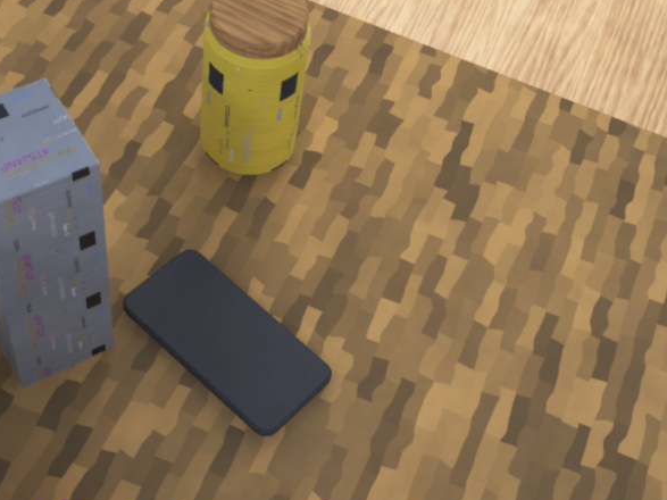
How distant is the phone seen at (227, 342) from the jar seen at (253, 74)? 18.6 centimeters
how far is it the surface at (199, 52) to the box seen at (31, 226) 35.8 centimeters
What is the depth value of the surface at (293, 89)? 82.9 centimeters
